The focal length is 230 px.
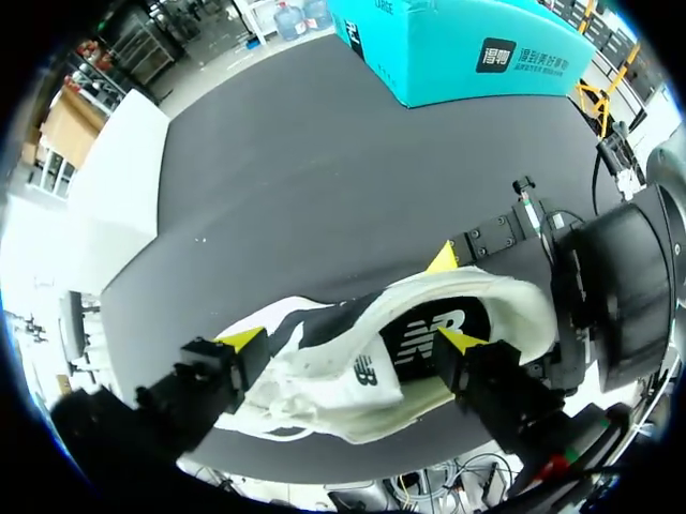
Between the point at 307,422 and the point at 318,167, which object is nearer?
the point at 307,422

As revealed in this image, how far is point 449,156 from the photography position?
0.211m

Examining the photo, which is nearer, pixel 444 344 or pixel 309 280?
pixel 444 344

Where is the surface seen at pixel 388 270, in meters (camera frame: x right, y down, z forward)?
(0.037, 0.016, 0.202)

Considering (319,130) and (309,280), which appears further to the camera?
(319,130)

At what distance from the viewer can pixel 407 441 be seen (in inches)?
6.60

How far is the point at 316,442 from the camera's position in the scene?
0.181m

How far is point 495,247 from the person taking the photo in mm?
121

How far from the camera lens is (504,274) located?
0.182m

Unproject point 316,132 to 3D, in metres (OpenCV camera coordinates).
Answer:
(-0.037, -0.144, 0.242)

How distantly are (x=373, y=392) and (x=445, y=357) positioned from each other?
51mm

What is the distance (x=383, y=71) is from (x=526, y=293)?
0.293 m

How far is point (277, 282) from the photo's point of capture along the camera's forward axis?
8.56 inches

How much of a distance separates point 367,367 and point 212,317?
20.1 centimetres

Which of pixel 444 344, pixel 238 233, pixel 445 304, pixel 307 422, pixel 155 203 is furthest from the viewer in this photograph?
pixel 155 203

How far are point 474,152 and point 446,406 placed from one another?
27.1cm

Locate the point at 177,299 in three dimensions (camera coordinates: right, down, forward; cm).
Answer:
(-23.1, 6.4, 23.8)

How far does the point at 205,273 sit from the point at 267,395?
0.177 metres

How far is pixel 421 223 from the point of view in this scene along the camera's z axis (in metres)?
0.204

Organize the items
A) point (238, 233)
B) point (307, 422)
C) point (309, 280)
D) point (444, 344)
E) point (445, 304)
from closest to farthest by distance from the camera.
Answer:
point (444, 344)
point (307, 422)
point (445, 304)
point (309, 280)
point (238, 233)

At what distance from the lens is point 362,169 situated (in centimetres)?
22.3

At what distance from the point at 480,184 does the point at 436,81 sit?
129mm

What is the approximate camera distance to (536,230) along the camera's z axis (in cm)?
9.6
